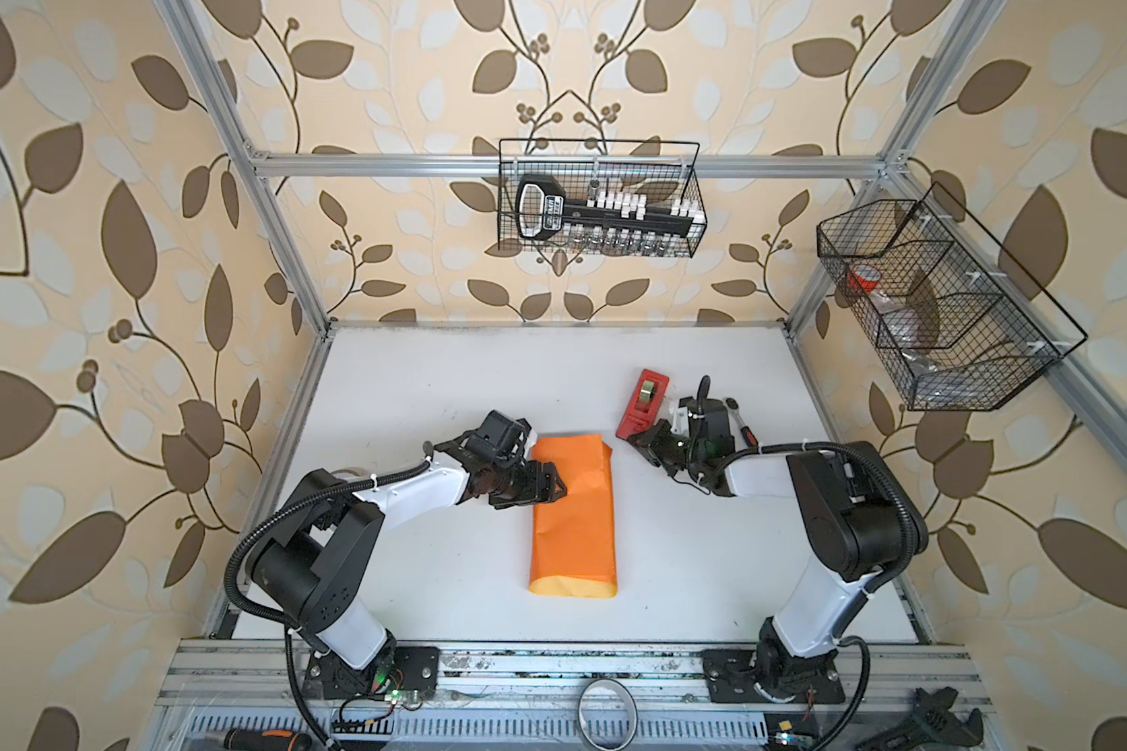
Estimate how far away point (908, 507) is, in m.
0.508
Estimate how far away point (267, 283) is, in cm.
104.5
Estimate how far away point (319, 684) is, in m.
0.739
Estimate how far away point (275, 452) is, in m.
1.065
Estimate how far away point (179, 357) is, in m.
0.776
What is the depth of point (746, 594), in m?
0.836
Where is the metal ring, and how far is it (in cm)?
(634, 700), 74.2 cm
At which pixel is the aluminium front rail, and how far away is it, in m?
(517, 692), 0.742 m
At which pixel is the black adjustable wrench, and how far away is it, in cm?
(934, 721), 70.7 cm
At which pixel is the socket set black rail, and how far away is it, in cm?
(543, 211), 85.8 cm
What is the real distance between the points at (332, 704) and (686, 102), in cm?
112.3
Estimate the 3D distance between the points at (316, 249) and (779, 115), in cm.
95.8
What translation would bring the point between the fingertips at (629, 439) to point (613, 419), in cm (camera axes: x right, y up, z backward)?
-2.1, 3.3, -6.4
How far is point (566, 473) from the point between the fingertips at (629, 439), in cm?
16.9
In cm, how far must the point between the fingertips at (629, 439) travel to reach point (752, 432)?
26.2
